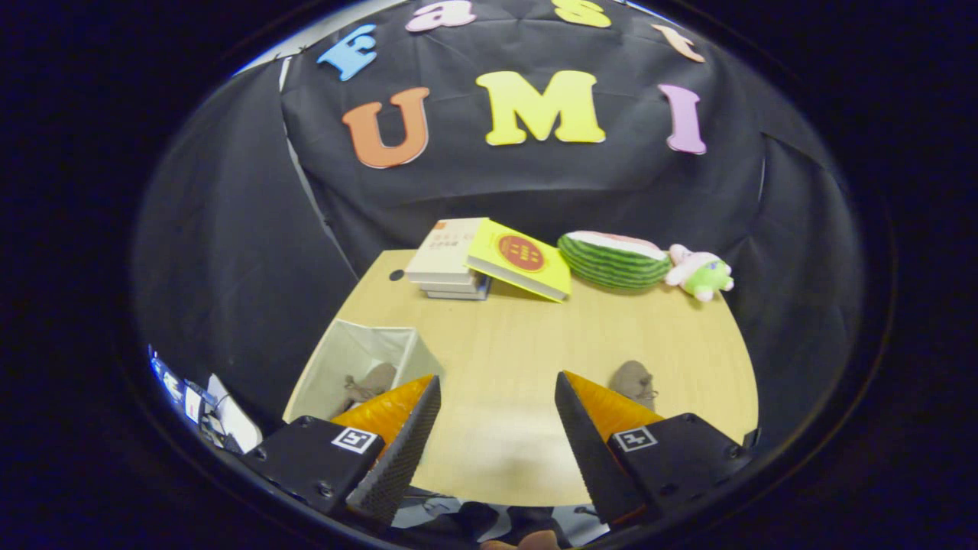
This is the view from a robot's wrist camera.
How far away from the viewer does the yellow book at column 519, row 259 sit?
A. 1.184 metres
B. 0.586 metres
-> B. 0.586 metres
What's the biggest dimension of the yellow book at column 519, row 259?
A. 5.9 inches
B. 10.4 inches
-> B. 10.4 inches
